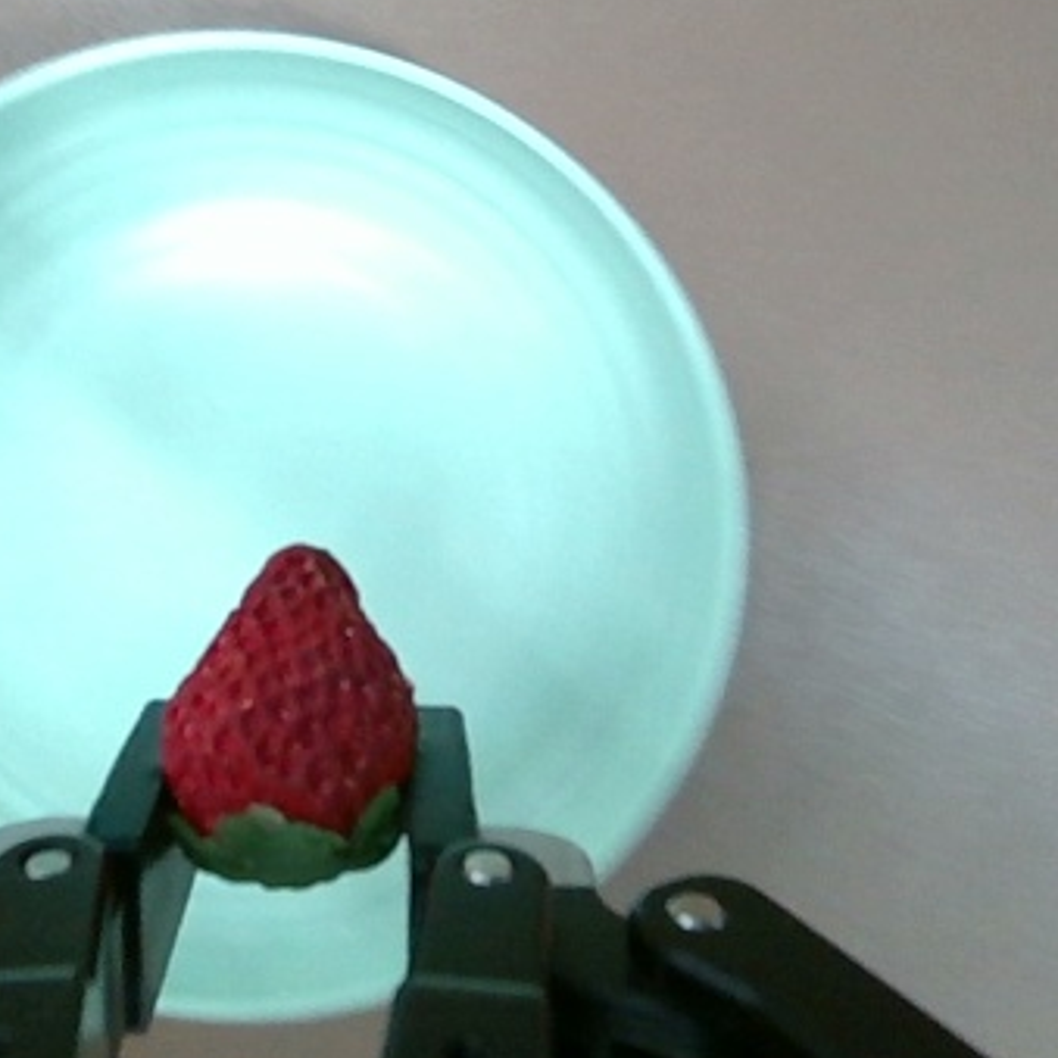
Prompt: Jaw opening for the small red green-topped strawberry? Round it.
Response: 1 in

